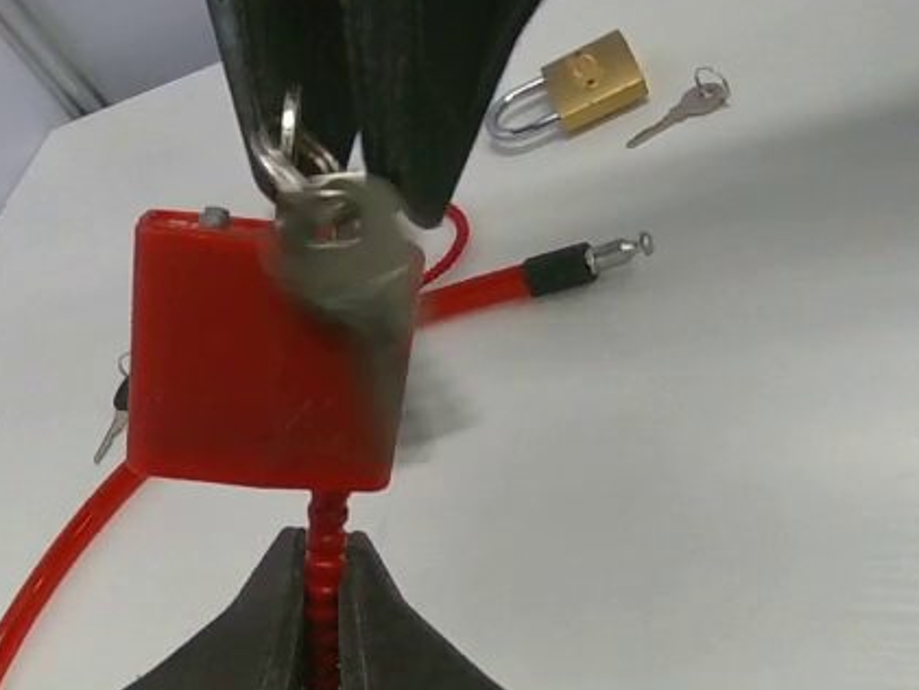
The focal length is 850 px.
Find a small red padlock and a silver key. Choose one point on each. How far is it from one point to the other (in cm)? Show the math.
Small red padlock: pixel (247, 396), depth ≈ 9.9 cm
Silver key: pixel (345, 263), depth ≈ 9.5 cm
Difference in the image plane ≈ 1.9 cm
Depth difference = 9.9 − 9.5 = 0.4 cm
Straight-line distance = √(difference in the image plane² + depth difference²) = √(1.9² + 0.4²) = 1.9 cm
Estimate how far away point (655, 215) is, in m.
0.339
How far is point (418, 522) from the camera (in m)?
0.312
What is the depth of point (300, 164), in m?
0.101
